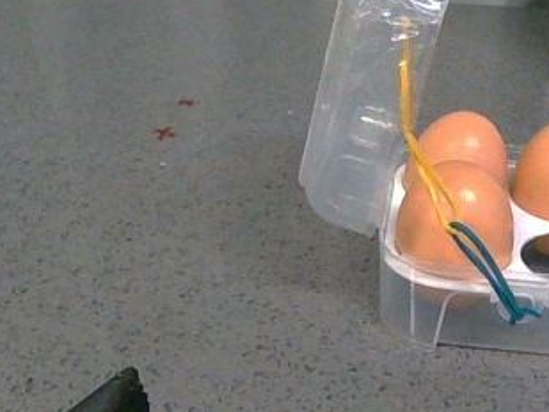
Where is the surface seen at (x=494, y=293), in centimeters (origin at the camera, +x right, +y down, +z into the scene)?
(7.3, 2.9, 22.7)

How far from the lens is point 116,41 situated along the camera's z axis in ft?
1.902

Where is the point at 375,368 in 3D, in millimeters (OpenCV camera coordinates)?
(36, 57, 244)

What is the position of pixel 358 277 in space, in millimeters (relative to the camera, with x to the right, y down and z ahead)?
(35, 30, 291)

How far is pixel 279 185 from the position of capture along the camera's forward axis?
0.363 metres

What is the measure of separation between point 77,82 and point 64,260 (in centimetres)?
21.8

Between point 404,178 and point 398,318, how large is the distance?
0.052 metres

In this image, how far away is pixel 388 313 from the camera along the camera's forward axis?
0.258m

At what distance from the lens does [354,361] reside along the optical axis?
0.248 meters

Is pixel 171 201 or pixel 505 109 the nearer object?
pixel 171 201

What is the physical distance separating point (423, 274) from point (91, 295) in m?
0.132

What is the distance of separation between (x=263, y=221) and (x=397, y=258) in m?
0.102

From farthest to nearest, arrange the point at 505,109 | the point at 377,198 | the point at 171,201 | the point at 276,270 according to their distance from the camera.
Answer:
the point at 505,109 > the point at 171,201 > the point at 276,270 > the point at 377,198

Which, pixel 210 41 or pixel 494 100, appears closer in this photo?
pixel 494 100

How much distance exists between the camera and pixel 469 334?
246 millimetres

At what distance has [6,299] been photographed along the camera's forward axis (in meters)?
0.288

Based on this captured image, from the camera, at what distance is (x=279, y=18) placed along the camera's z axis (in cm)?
64.6

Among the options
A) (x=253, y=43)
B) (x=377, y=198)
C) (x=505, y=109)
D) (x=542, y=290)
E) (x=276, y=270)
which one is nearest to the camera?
(x=542, y=290)

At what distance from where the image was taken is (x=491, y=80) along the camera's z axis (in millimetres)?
502

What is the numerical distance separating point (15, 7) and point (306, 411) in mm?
554

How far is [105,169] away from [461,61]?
29.4cm

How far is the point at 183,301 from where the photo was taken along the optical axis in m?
0.282
